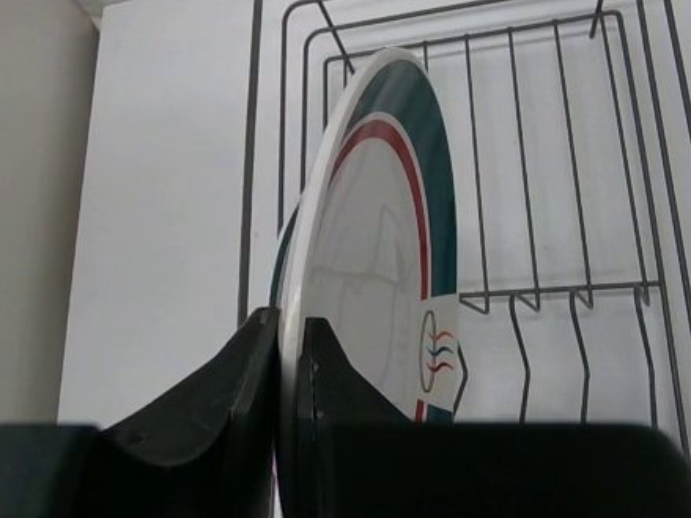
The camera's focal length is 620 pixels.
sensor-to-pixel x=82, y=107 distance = 559mm
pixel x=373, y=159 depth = 204mm
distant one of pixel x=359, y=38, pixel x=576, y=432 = pixel x=359, y=38
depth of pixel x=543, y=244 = 415mm
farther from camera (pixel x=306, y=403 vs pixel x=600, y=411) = pixel x=600, y=411
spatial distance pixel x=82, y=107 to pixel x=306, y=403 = 550mm
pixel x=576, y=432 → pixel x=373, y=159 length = 174mm
